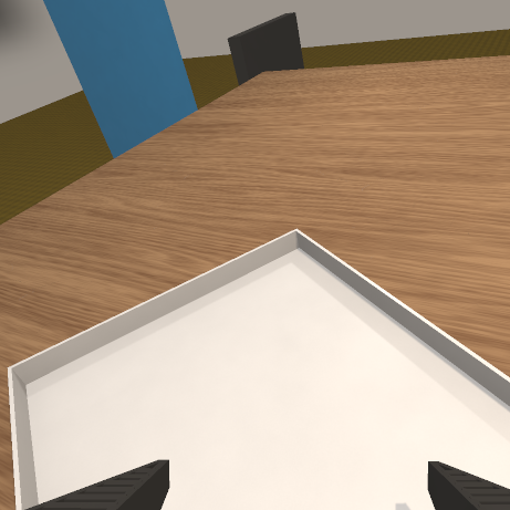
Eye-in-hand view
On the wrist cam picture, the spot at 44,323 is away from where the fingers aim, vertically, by 2.2 cm up.
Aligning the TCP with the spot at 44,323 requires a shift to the left.
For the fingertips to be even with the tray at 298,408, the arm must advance 6.7 cm.
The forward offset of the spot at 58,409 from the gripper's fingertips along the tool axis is 9.4 cm.
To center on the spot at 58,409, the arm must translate left.
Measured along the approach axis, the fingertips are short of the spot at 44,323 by 16.9 cm.
